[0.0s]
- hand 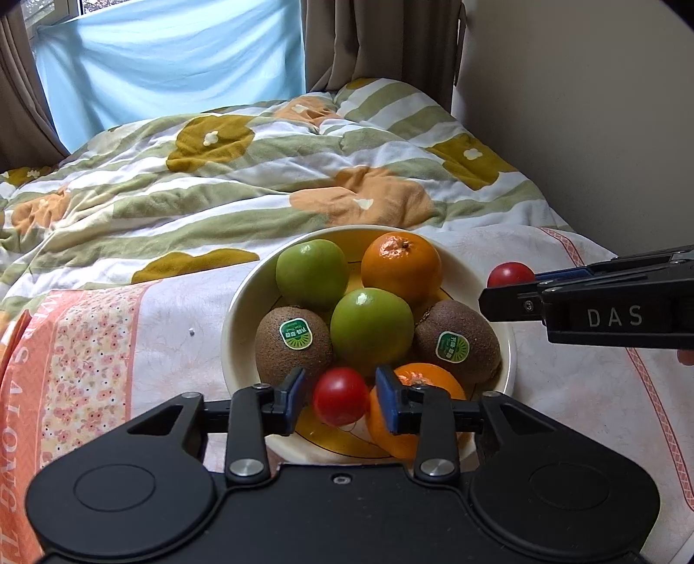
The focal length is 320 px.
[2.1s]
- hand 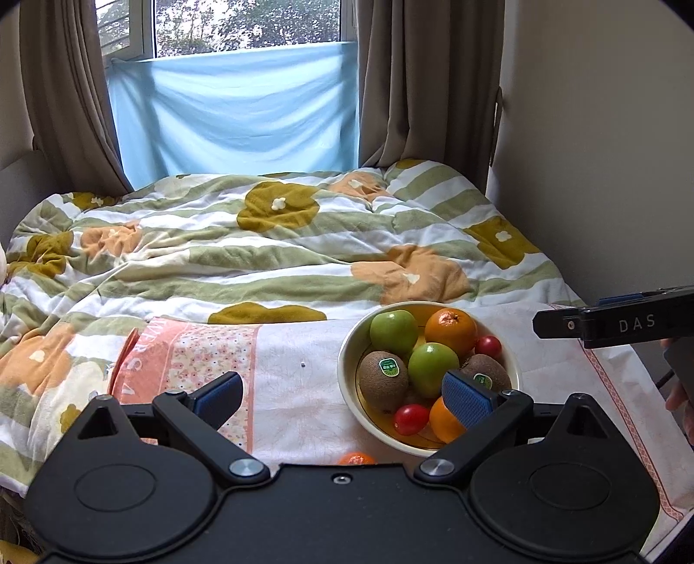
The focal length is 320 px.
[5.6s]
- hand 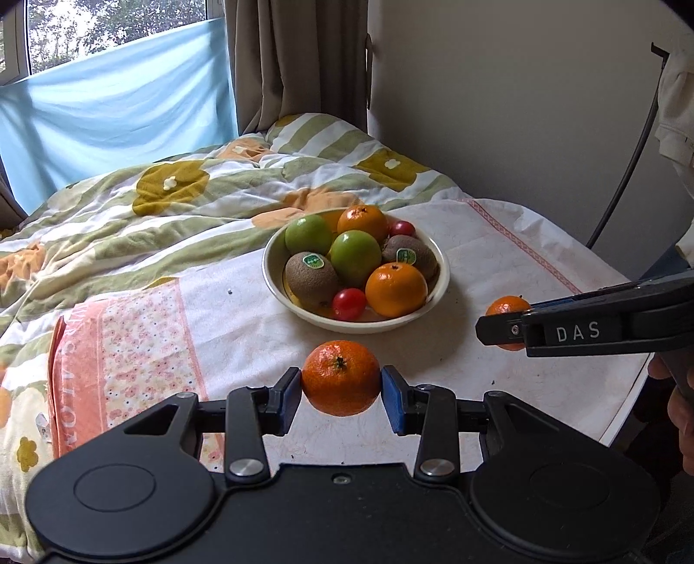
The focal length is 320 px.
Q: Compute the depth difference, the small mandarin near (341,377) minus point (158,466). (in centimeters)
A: 8.4 centimeters
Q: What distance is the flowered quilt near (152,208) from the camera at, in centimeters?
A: 79.2 centimeters
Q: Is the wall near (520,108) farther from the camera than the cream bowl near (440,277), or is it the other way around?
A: the wall
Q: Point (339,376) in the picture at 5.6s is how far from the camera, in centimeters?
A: 14.0 centimeters
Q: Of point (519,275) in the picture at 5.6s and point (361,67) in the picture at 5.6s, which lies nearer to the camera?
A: point (519,275) in the picture at 5.6s
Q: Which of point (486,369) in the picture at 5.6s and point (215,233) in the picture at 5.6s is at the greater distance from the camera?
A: point (215,233) in the picture at 5.6s
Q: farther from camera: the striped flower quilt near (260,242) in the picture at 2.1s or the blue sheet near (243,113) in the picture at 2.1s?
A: the blue sheet
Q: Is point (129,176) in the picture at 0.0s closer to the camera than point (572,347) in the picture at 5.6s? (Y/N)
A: N
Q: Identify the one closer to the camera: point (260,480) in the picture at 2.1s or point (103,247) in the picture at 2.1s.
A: point (260,480) in the picture at 2.1s
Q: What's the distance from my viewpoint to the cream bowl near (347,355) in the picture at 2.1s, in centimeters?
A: 34.0 centimeters
